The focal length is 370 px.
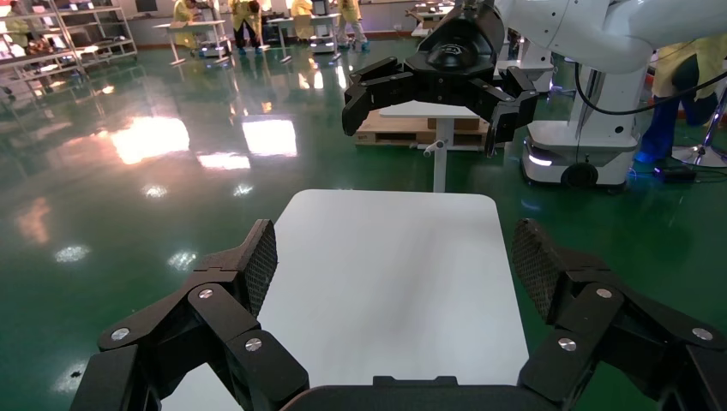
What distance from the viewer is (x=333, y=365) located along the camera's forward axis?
558 millimetres

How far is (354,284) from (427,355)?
18.6 cm

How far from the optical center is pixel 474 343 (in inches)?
23.16

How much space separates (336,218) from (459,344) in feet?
1.289

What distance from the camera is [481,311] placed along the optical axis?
0.641 meters

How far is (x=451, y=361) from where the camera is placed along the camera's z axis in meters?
0.562

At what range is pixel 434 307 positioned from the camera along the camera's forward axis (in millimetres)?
646

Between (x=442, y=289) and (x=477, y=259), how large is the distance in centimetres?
11.8

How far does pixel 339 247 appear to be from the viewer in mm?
775

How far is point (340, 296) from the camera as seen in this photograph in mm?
667

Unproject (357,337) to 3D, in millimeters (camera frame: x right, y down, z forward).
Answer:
(-12, 205, 598)

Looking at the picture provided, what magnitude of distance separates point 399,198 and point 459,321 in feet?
1.231

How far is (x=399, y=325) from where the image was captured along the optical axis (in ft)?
2.019

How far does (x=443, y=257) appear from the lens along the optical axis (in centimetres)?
74.9

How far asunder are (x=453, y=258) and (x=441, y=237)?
0.064 m

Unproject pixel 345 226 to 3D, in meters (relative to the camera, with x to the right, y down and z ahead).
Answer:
(-0.041, 0.037, 0.831)

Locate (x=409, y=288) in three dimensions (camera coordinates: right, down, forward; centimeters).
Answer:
(8.2, 14.3, 68.3)
